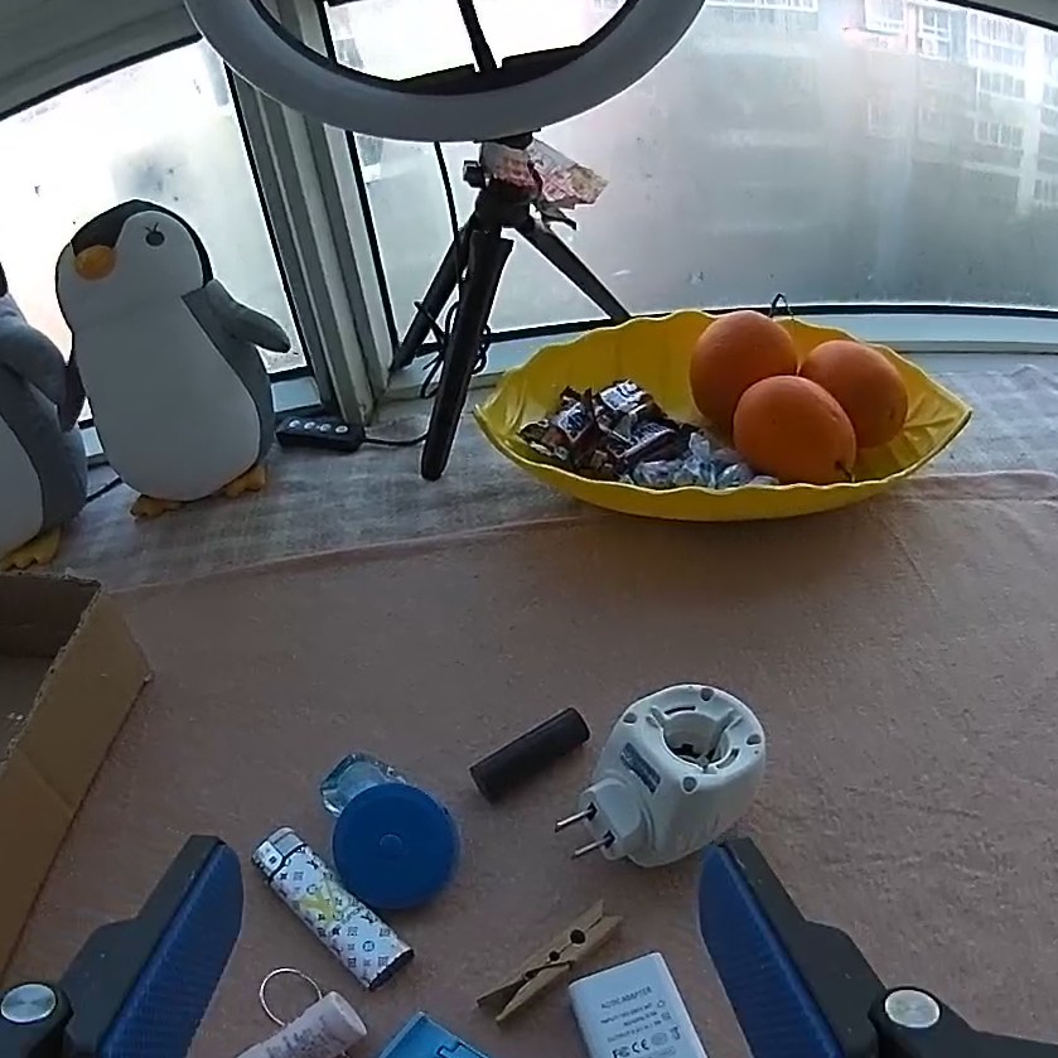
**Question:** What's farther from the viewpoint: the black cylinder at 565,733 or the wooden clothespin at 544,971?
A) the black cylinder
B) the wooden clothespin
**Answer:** A) the black cylinder

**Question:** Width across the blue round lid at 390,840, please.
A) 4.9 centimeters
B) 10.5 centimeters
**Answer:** A) 4.9 centimeters

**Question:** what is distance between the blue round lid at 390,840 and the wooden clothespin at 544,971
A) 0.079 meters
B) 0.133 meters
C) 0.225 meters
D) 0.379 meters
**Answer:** A) 0.079 meters

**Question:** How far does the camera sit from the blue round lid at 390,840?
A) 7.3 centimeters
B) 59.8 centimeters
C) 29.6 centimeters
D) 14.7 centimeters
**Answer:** C) 29.6 centimeters

